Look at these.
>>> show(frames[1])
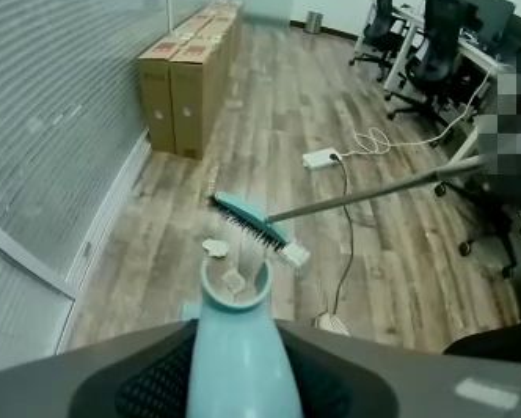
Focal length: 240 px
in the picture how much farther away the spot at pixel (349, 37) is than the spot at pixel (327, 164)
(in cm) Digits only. 195.4
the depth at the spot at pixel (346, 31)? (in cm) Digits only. 309.4
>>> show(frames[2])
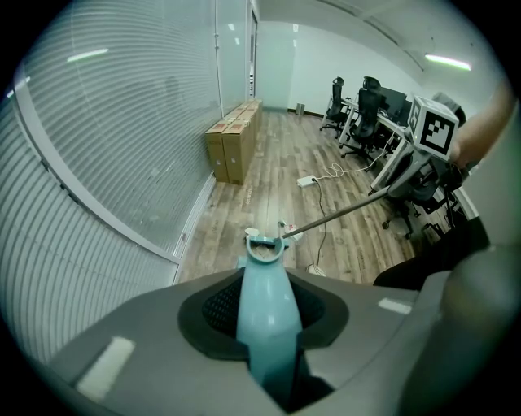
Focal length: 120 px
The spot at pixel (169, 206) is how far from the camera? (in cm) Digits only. 55.6
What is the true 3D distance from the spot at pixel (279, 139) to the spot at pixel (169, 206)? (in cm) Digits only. 174.2
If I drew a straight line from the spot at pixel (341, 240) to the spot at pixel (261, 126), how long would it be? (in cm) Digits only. 227.1
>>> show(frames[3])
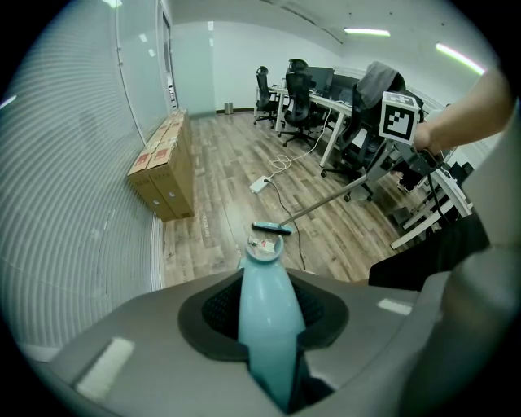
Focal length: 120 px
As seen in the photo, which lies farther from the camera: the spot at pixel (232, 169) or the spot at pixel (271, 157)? spot at pixel (271, 157)
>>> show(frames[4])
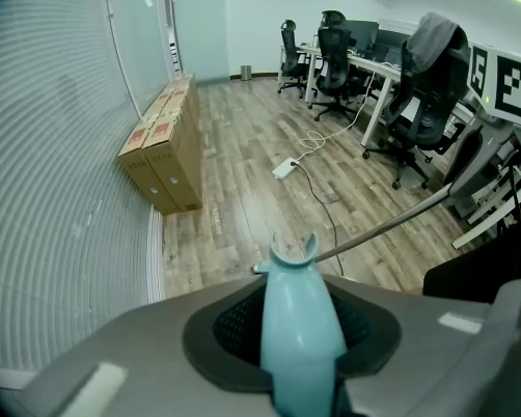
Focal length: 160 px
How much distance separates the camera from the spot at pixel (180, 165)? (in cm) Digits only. 67.9
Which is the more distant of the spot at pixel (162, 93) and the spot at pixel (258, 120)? spot at pixel (258, 120)
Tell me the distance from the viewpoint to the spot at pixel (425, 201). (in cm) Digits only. 15.9
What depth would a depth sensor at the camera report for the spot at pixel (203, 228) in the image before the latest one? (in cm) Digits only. 79.9
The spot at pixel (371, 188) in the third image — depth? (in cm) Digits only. 131.4
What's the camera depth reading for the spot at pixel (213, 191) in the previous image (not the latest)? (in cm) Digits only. 102.7
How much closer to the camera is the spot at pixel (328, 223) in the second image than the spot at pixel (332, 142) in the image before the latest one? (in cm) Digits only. 30.2
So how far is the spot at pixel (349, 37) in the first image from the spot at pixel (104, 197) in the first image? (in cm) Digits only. 407.4
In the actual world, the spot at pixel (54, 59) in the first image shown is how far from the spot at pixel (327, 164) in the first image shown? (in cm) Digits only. 116.7
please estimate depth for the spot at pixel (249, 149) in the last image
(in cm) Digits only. 125.7
